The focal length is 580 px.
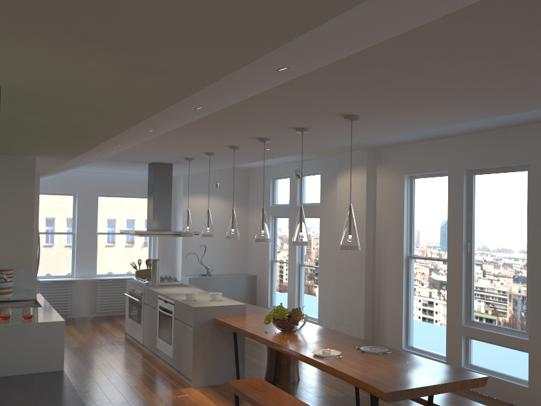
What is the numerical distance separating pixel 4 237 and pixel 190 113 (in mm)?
2404

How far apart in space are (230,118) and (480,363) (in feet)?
12.4

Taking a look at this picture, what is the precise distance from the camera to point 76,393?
4556 mm

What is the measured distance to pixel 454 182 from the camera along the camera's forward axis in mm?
6347

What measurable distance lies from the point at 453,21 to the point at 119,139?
8.94 feet

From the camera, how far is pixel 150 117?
10.1 feet

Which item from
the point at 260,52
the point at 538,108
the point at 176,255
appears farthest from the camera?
the point at 176,255

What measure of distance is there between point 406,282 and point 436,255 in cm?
57

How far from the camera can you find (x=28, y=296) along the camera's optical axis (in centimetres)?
683

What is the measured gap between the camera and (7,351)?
504 centimetres

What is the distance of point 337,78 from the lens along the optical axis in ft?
10.4

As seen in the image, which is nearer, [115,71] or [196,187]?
[115,71]

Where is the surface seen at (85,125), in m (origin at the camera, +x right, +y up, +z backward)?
(-1.06, 0.45, -3.37)

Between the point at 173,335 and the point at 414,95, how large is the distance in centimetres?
422

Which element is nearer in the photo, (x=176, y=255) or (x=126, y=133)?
(x=126, y=133)

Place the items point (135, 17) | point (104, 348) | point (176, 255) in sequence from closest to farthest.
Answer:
point (135, 17) → point (104, 348) → point (176, 255)

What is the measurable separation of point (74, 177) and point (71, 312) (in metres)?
2.33

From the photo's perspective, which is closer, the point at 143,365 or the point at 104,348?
the point at 143,365

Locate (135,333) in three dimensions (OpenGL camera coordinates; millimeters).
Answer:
(-1874, -1809, -8091)

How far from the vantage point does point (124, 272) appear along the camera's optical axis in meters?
10.7

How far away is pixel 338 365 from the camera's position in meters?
4.17

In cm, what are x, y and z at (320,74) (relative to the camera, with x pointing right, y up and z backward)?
(27, 69, -311)

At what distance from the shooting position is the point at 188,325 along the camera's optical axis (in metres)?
6.20
